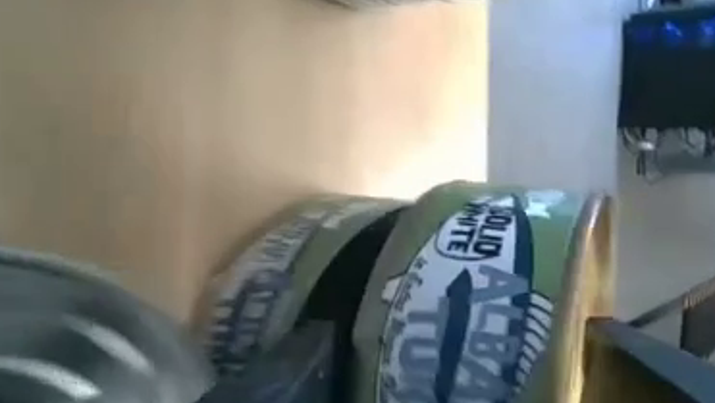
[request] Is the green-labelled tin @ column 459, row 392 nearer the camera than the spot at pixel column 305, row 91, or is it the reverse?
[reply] green-labelled tin @ column 459, row 392
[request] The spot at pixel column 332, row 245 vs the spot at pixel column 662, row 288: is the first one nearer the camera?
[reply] yes
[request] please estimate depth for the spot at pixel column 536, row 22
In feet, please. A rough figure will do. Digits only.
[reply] 7
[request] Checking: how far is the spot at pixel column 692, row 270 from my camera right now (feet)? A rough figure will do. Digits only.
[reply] 11
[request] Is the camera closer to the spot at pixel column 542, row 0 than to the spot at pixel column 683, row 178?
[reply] yes
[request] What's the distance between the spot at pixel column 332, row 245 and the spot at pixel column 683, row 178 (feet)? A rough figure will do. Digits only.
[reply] 11
